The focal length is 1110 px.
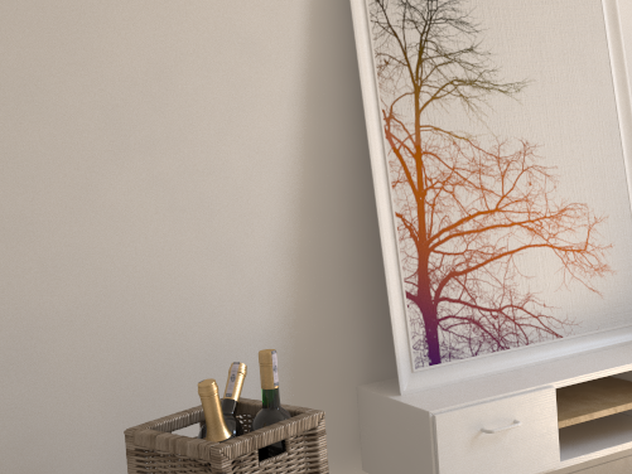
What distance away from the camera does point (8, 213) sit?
2355 millimetres

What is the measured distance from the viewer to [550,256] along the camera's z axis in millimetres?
2863

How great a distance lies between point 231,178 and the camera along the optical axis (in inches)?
101

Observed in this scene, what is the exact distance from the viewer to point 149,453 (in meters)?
2.17

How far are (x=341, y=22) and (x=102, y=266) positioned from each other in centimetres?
82

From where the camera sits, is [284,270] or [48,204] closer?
[48,204]

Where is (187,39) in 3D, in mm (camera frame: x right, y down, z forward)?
(-289, -445, 2507)

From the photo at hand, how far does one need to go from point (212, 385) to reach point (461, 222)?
921 millimetres

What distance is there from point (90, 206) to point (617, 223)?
141 cm

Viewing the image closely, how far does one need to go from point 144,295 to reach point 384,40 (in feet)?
2.72

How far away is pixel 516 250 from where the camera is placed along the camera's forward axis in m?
2.81

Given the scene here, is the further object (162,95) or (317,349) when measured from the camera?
(317,349)

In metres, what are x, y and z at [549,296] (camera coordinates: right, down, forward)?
(0.60, 0.15, 2.85)

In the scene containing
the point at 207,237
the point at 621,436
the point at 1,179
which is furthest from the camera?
the point at 621,436

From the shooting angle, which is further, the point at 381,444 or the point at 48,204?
the point at 381,444

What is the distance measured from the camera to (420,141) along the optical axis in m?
2.70

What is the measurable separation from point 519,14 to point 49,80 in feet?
4.01

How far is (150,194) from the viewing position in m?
2.49

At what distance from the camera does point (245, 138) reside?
2.59m

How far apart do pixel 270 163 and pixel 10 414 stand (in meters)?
0.79

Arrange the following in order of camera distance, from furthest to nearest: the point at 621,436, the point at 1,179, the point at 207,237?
1. the point at 621,436
2. the point at 207,237
3. the point at 1,179

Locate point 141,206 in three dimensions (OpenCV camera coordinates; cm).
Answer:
(-38, -7, 249)

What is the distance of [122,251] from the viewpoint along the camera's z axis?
2473mm
